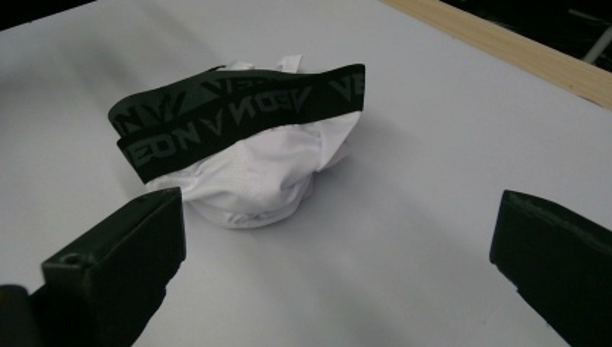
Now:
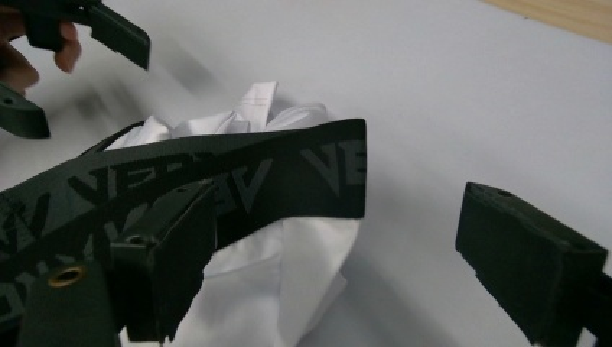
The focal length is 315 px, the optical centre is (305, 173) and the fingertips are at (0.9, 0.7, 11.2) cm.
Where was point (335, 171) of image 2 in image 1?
[349, 89]
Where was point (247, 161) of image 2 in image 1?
[298, 85]
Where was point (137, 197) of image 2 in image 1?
[244, 93]
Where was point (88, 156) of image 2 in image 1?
[213, 72]
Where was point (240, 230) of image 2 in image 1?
[294, 120]
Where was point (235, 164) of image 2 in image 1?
[292, 86]
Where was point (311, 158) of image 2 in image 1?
[334, 85]
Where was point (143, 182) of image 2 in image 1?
[245, 87]
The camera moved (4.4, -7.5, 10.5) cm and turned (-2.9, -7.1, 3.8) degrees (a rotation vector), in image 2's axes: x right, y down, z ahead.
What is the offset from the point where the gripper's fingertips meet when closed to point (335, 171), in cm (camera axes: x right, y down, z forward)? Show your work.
Same point in image 1: (349, 89)
Lens distortion: small
Without the rotation = (349, 89) rotated by (2.9, 7.1, -3.8) degrees = (384, 65)
Disparity in y = 65 - 171 = -106 px
Pixels from centre = 65 - 173 = -108 px
Depth = (focal length * move down - pixels from centre * move ahead) / disparity = (315 * (-7.5) - (-108) * 10.5) / (-106) = (-2362.5 - (-1134)) / (-106) = -1228.5 / (-106) = 11.6 cm
Right of the camera = (x - centre x) * depth / focal length = (335 - 305) * 11.6 / 315 = 1.1 cm
Down from the camera = (y - centre y) * depth / focal length = (171 - 173) * 11.6 / 315 = -0.1 cm
Offset = (right, down, depth) - fingertips = (1.1, -0.1, 11.6) - (0.9, 0.7, 11.2) = (0.2, -0.8, 0.4) cm
Is that point where the fingertips would close? maybe
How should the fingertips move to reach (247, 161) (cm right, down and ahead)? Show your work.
Same point in image 1: (298, 85)
Lens distortion: small
Without the rotation = (298, 85) rotated by (2.9, 7.1, -3.8) degrees = (331, 67)
Disparity in y = 67 - 161 = -94 px
Pixels from centre = 67 - 173 = -106 px
Depth = (focal length * move down - pixels from centre * move ahead) / disparity = (315 * (-7.5) - (-106) * 10.5) / (-94) = (-2362.5 - (-1113)) / (-94) = -1249.5 / (-94) = 13.3 cm
Right of the camera = (x - centre x) * depth / focal length = (247 - 305) * 13.3 / 315 = -2.4 cm
Down from the camera = (y - centre y) * depth / focal length = (161 - 173) * 13.3 / 315 = -0.5 cm
Offset = (right, down, depth) - fingertips = (-2.4, -0.5, 13.3) - (0.9, 0.7, 11.2) = (-3.3, -1.2, 2.1) cm
Is that point where the fingertips would close? no
